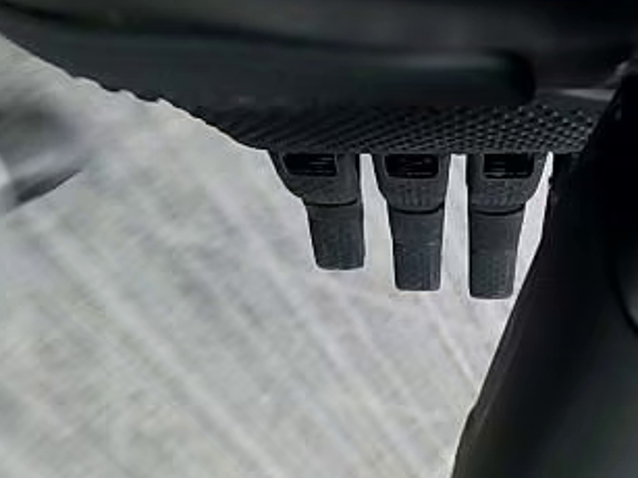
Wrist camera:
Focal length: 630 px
Query: Looking at this photo, what's the depth of point (541, 329)? Roughly is fine. Write numbers in words.
Result: seven centimetres
Query: Looking at this photo, what's the depth of point (570, 431)? Roughly is fine. Write numbers in words.
Result: six centimetres
Query: Looking at this photo, what's the depth of point (291, 360)? Roughly is fine. Write numbers in words.
Result: seventy-nine centimetres
Query: Looking at this photo, what's the depth of point (375, 88)? Roughly is fine. Write numbers in words.
Result: six centimetres
Query: Looking at this photo, what's the depth of point (308, 283)? Roughly is fine. Write numbers in words.
Result: seventy-nine centimetres
Query: Looking at this photo, what's the depth of point (574, 210)? Roughly is fine. Write numbers in words.
Result: six centimetres
Query: Guess how far point (406, 146) is from the lens. Roughly is fine. Write numbers in words.
Result: ten centimetres
Query: Could you tell me how far apart point (570, 431) and point (541, 329) really are? Roughly is fine. Write numbers in words.
Result: one centimetre
